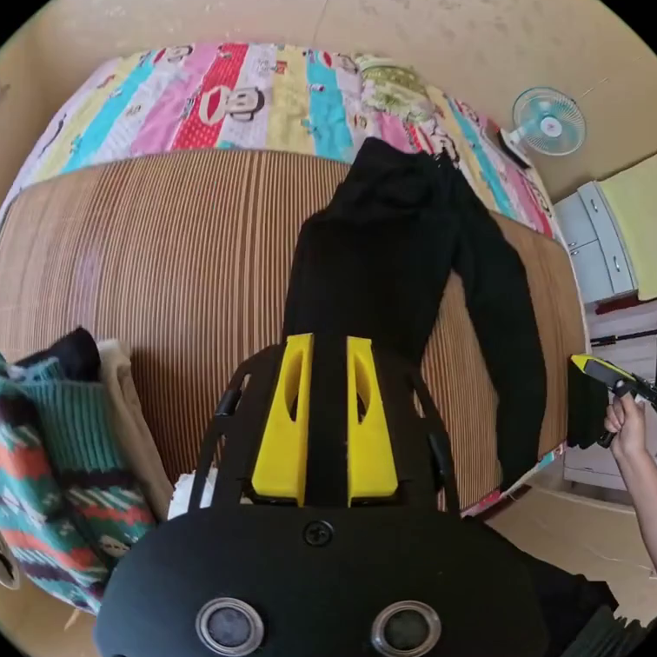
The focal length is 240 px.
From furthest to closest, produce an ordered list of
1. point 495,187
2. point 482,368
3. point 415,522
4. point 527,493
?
1. point 527,493
2. point 495,187
3. point 482,368
4. point 415,522

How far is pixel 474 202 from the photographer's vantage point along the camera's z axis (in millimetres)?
498

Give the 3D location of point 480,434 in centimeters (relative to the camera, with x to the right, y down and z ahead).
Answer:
(29.5, 20.2, 39.2)

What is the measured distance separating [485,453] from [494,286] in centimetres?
34.2

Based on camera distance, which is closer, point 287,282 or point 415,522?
point 415,522

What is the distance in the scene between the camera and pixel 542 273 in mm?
562

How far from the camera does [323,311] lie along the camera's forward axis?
33.8 cm

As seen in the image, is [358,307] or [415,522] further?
[358,307]

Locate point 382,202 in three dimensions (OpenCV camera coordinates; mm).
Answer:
(101, -235, 419)

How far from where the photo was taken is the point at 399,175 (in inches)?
17.53

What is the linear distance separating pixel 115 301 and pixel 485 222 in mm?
740

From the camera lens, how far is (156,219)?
0.991 feet

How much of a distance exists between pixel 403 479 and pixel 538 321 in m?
0.704

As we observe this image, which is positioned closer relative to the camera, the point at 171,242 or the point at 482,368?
the point at 171,242

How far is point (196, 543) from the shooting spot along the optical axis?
0.038m

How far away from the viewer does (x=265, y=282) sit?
13.10 inches

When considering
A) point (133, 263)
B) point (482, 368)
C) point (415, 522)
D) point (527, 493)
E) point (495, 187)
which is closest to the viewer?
point (415, 522)

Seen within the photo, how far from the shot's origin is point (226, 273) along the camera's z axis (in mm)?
319

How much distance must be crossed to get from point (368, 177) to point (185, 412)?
1.629 feet

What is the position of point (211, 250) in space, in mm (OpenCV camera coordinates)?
(-167, -113, 319)

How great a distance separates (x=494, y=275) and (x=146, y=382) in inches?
25.45

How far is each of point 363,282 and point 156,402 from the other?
336mm

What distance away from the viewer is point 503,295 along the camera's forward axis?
43.8 centimetres
